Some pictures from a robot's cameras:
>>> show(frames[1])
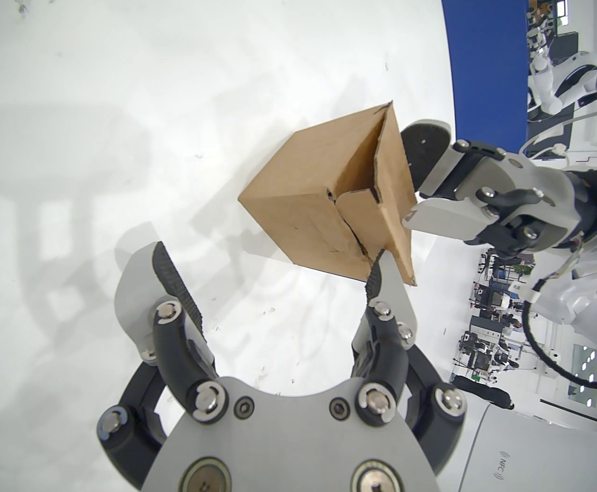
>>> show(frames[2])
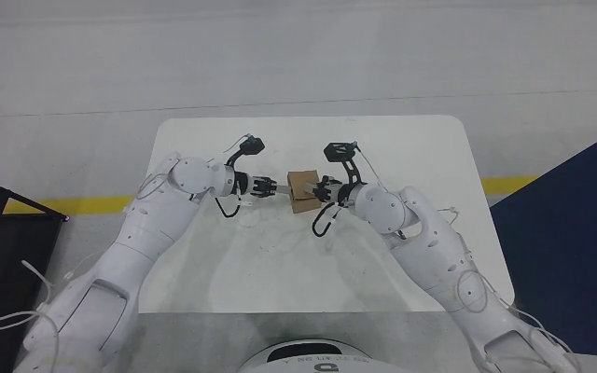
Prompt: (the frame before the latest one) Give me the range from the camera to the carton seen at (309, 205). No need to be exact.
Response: 120 millimetres

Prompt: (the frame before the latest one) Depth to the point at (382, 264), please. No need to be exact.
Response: 106 millimetres

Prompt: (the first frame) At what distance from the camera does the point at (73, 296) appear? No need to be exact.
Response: 100 millimetres

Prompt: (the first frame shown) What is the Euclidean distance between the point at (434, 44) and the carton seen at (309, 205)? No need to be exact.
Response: 480 millimetres

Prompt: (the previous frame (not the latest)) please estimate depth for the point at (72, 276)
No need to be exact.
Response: 100 millimetres

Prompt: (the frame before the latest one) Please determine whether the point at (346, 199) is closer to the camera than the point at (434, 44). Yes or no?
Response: yes

